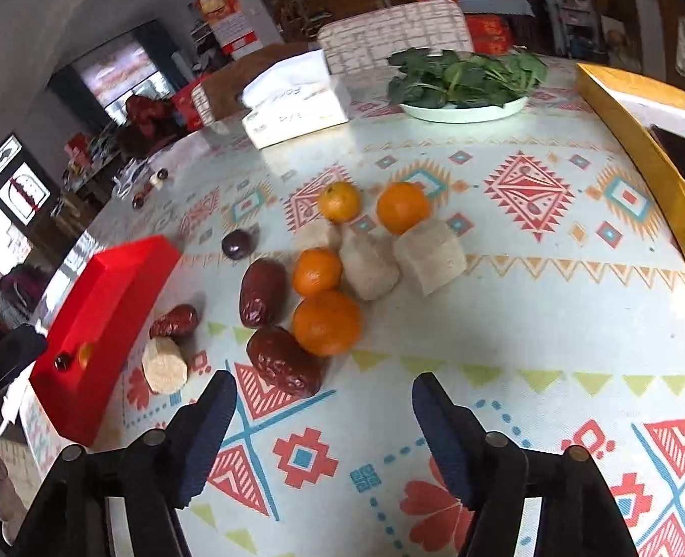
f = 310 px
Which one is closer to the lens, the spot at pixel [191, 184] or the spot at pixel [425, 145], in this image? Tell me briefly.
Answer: The spot at pixel [425, 145], I think.
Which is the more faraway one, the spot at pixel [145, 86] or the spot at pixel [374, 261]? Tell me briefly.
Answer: The spot at pixel [145, 86] is deeper.
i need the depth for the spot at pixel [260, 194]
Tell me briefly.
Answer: The depth is 32.4 centimetres.
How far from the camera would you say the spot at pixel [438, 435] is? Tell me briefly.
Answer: I'd estimate 8.3 centimetres.
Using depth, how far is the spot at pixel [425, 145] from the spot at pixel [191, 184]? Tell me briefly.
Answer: Estimated: 37.3 centimetres.
